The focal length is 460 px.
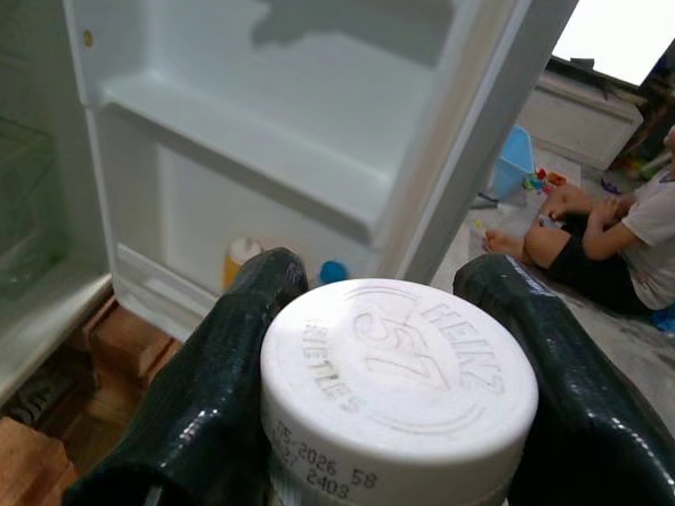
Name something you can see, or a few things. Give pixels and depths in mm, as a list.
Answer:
- white-capped Heinz bottle [399, 385]: 61 mm

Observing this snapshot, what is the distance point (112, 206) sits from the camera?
1.859 ft

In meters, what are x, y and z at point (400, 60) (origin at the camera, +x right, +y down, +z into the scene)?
(0.051, -0.156, 0.374)

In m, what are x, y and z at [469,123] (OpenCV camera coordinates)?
(0.096, -0.094, 0.335)

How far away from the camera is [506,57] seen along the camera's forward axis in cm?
30.9

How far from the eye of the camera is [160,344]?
75.8 cm

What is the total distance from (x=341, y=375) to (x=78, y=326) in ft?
2.482

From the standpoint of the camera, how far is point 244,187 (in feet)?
1.692

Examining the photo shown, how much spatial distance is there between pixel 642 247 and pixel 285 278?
1.431m

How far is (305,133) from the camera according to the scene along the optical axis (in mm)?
449

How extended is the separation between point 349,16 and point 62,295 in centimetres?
58.2

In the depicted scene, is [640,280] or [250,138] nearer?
[250,138]

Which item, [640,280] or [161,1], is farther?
[640,280]

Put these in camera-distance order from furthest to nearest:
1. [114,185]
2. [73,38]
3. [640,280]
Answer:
[640,280] → [114,185] → [73,38]

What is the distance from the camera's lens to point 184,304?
2.183 ft

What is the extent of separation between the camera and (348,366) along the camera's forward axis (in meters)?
0.062

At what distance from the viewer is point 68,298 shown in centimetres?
68.8

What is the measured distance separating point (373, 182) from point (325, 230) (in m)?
0.082
